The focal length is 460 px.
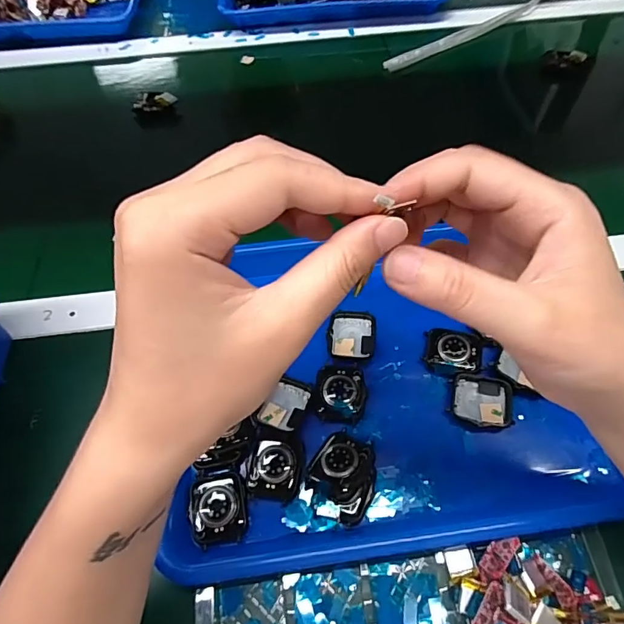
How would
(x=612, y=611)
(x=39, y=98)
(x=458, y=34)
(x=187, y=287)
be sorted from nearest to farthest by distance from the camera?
(x=187, y=287) → (x=612, y=611) → (x=458, y=34) → (x=39, y=98)

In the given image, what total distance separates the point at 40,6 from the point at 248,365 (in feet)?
2.81

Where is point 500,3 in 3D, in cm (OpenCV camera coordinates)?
(28.3, -46.0, 68.5)

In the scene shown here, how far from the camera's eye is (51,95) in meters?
1.46

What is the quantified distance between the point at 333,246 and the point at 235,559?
0.24 m

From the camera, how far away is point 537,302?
15.7cm

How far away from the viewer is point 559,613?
26.5 cm

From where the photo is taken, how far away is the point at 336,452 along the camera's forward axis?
314 millimetres

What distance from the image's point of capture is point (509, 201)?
0.17 meters

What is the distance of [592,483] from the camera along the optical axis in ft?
1.01

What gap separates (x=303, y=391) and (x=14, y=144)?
1.48 metres

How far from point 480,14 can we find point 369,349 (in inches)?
22.54

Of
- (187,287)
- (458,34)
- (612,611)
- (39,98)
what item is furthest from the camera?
(39,98)

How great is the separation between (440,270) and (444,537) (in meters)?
0.22

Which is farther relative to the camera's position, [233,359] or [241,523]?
[241,523]

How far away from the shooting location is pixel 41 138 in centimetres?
147.2

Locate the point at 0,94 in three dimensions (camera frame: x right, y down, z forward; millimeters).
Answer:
(-873, -611, 1340)

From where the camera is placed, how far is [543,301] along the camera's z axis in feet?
0.52

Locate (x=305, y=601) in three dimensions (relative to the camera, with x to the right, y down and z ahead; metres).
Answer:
(-0.004, 0.186, 0.296)

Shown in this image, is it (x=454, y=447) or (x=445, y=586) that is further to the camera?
(x=454, y=447)

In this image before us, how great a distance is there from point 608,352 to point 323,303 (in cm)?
10.4

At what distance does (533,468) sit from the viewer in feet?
1.05

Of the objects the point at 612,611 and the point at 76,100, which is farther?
the point at 76,100
